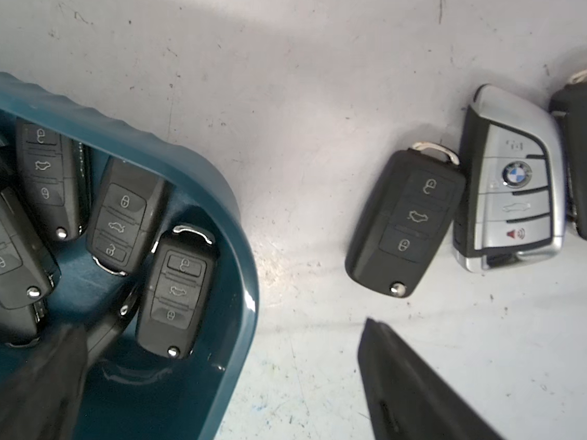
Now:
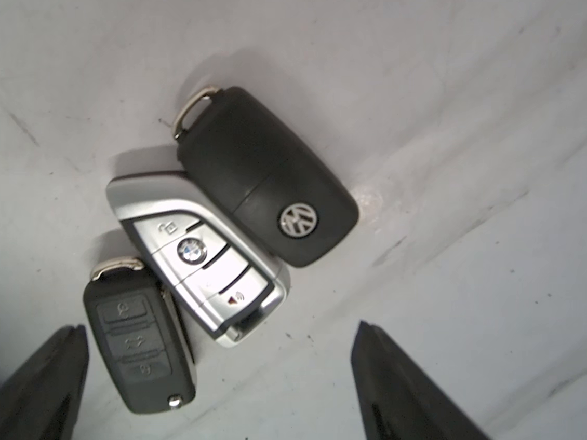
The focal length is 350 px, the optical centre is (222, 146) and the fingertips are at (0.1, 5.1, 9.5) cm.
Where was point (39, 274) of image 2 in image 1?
[345, 121]
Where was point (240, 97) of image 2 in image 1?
out of view
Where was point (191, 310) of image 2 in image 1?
[474, 221]
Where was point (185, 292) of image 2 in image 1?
[482, 204]
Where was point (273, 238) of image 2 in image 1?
out of view
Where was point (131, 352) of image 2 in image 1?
[407, 223]
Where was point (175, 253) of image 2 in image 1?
[502, 168]
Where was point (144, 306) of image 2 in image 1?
[447, 193]
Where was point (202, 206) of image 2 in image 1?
[553, 145]
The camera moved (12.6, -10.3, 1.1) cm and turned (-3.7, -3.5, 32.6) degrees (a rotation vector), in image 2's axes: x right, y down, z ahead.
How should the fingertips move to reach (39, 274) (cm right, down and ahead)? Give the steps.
In image 1: (345, 121)
Lens distortion: small
Without the rotation = (345, 121) rotated by (3.7, 3.5, -32.6) degrees = (329, 28)
Disparity in x = 329 - 39 = 290 px
Pixels from centre = 329 - 222 = 107 px
Depth = (focal length · move right - pixels from centre · move ahead) / disparity = (350 · 12.6 - 107 · 1.1) / 290 = (4410 - 117.7) / 290 = 4292.3 / 290 = 14.8 cm
Right of the camera ≈ -7.7 cm
Down from the camera ≈ 5.1 cm
From the fingertips = (right, down, depth) - fingertips = (-7.7, 5.1, 14.8) - (0.1, 5.1, 9.5) = (-7.8, 0.0, 5.3) cm
If I closed now, would that point be between the fingertips? no
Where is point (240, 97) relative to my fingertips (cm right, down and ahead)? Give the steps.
In image 1: out of view, so can't triangulate
Depth ≈ 10.9 cm
Right of the camera = (x - centre x) · depth / focal length = (240 - 222) · 10.9 / 350 = 0.6 cm
Down from the camera = (y - centre y) · depth / focal length = (97 - 146) · 10.9 / 350 = -1.5 cm
From the fingertips = (right, down, depth) - fingertips = (0.6, -1.5, 10.9) - (0.1, 5.1, 9.5) = (0.5, -6.6, 1.4) cm
If I closed now, would that point be between the fingertips? no
